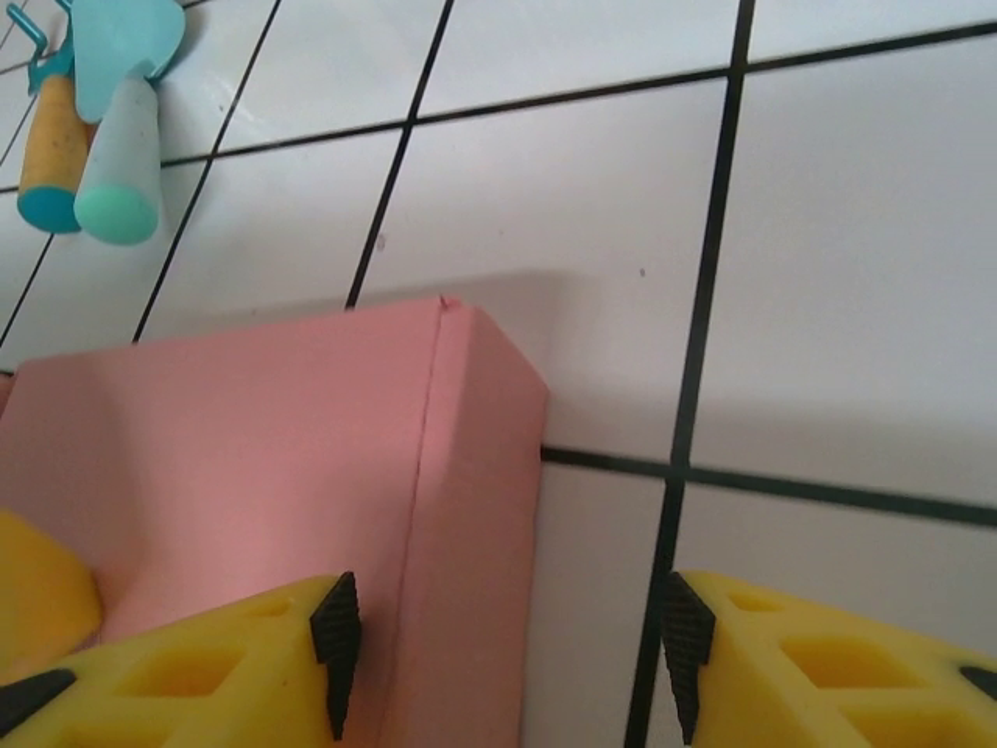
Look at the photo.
Question: Which way is the teal tools at (109, 141), left or right of the gripper jaws?
Answer: left

Question: how far in front of the tool tip is the teal tools at (109, 141), along the approach
Report lengths in mm. A rough figure will do. Leave out the unit.
Answer: 177

